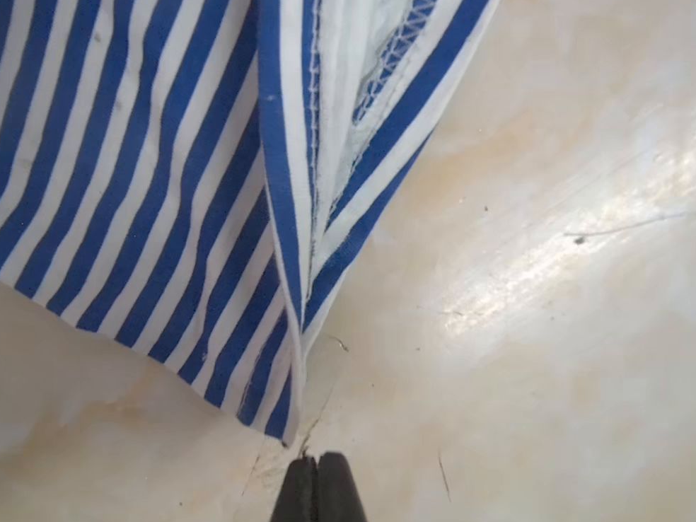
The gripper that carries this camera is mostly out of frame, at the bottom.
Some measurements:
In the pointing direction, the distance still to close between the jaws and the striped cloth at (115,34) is 5.5 cm.
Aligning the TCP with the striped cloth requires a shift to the left.
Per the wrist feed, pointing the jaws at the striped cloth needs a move up.
